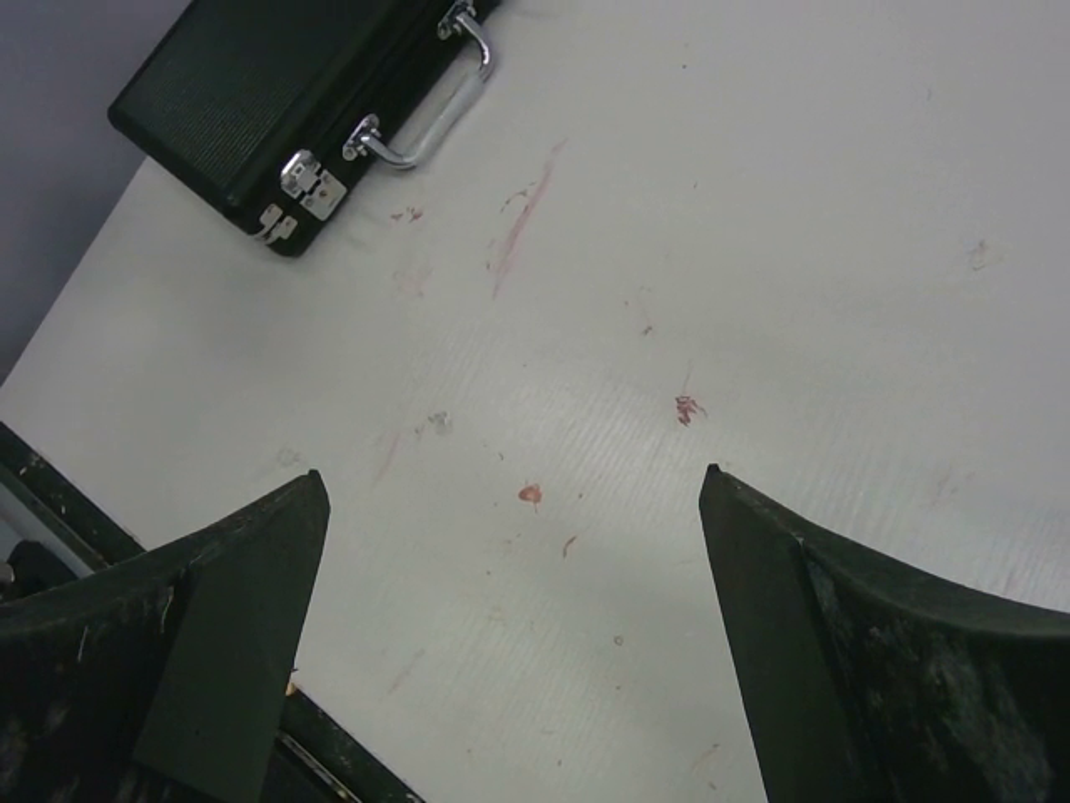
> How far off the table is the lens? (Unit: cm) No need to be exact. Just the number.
32
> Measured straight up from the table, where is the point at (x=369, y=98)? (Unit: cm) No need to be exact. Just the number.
4
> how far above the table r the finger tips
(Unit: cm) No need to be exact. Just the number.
19
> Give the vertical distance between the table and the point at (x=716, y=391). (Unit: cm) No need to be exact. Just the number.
0
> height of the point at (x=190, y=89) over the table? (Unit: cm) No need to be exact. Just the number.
7
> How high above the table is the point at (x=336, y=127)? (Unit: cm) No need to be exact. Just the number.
5
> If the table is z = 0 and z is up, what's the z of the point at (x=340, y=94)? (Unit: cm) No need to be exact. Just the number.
6
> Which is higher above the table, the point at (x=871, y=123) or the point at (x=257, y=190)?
point at (x=257, y=190)
